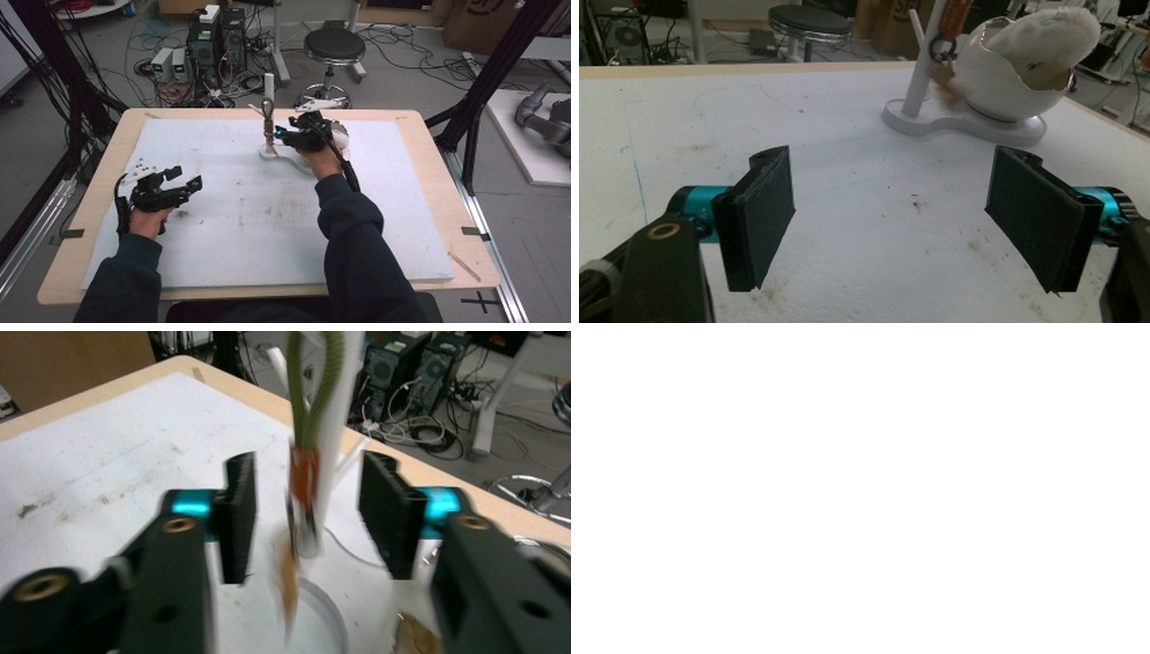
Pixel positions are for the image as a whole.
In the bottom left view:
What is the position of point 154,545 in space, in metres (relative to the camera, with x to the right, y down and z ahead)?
(-0.030, 0.012, 0.068)

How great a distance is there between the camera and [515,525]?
0.959 ft

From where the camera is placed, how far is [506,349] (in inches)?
78.66

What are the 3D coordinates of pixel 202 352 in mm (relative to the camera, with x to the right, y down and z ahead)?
(-541, -922, 1913)

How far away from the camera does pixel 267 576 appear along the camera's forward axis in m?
0.250

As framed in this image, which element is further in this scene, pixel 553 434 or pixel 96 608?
pixel 553 434

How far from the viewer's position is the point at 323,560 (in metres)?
0.247

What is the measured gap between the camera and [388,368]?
1.329 metres

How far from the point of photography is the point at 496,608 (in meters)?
0.051

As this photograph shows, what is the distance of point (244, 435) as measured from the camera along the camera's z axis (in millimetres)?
383

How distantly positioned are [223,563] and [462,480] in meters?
1.412

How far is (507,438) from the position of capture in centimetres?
145.7

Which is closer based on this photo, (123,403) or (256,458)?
(256,458)

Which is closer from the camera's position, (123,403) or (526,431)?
(123,403)

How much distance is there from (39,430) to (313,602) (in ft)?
1.369

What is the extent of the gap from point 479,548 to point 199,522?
0.218 feet

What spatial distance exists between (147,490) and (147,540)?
10.64 inches

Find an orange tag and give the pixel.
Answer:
[304, 475]
